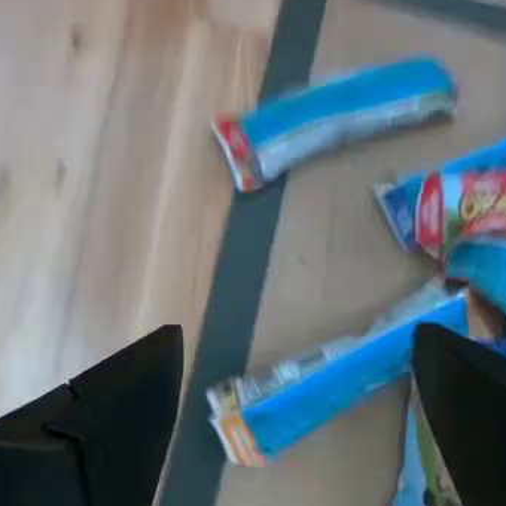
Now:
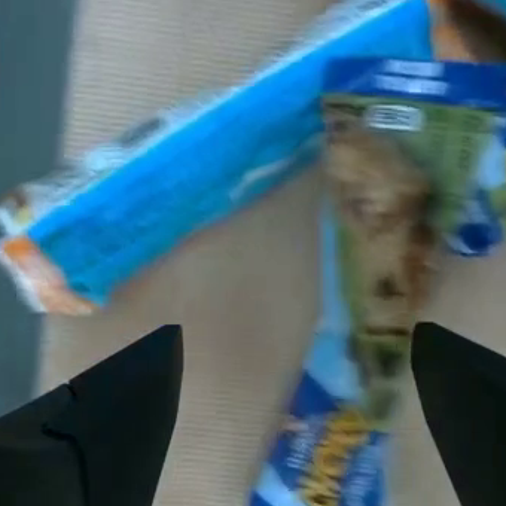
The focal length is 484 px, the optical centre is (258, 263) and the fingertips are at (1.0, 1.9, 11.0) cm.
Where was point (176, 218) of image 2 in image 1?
[327, 408]
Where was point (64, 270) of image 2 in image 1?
[258, 438]
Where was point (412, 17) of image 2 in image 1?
[458, 308]
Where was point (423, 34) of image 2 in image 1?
[464, 318]
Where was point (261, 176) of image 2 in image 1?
[374, 387]
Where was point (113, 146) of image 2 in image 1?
[295, 365]
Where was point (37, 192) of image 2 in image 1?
[240, 386]
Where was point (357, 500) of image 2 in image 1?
out of view
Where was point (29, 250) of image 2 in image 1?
[238, 425]
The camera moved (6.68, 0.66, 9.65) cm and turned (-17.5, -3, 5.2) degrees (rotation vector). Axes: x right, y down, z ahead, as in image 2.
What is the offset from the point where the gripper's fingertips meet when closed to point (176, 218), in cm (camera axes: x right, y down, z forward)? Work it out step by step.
Match in image 1: (327, 408)
Lens distortion: small
Without the rotation = (327, 408) rotated by (17.5, 3, -5.2) degrees = (356, 249)
Shift in x = 356 - 176 = 180 px
Pixels from centre = 356 - 258 = 98 px
Depth = (focal length * move right - pixels from centre * move ahead) / shift = (484 * 6.68 - 98 * 9.65) / 180 = (3233.12 - 945.7) / 180 = 2287.42 / 180 = 12.7 cm
Right of the camera = (x - centre x) * depth / focal length = (176 - 258) * 12.7 / 484 = -2.2 cm
Down from the camera = (y - centre y) * depth / focal length = (218 - 263) * 12.7 / 484 = -1.2 cm
From the fingertips = (right, down, depth) - fingertips = (-2.2, -1.2, 12.7) - (1.0, 1.9, 11.0) = (-3.2, -3.1, 1.7) cm
Is that point where the fingertips would close? no
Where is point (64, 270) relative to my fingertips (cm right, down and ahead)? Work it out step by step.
Match in image 1: (258, 438)
Lens distortion: small
Without the rotation = (258, 438) rotated by (17.5, 3, -5.2) degrees = (291, 282)
Shift in x = 291 - 64 = 227 px
Pixels from centre = 291 - 258 = 33 px
Depth = (focal length * move right - pixels from centre * move ahead) / shift = (484 * 6.68 - 33 * 9.65) / 227 = (3233.12 - 318.45) / 227 = 2914.67 / 227 = 12.8 cm
Right of the camera = (x - centre x) * depth / focal length = (64 - 258) * 12.8 / 484 = -5.1 cm
Down from the camera = (y - centre y) * depth / focal length = (270 - 263) * 12.8 / 484 = 0.2 cm
From the fingertips = (right, down, depth) - fingertips = (-5.1, 0.2, 12.8) - (1.0, 1.9, 11.0) = (-6.1, -1.7, 1.8) cm
Is that point where the fingertips would close? no
